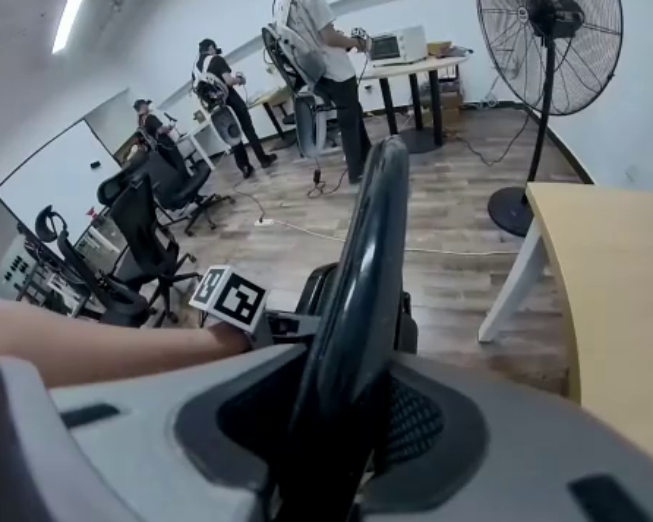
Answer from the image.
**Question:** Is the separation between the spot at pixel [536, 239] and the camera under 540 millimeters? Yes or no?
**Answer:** yes

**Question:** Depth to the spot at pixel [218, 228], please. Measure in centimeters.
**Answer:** 215.8 centimeters

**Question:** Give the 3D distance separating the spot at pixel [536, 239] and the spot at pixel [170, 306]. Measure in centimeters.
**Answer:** 229.1 centimeters

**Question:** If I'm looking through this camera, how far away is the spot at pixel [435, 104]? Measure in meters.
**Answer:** 1.471 meters

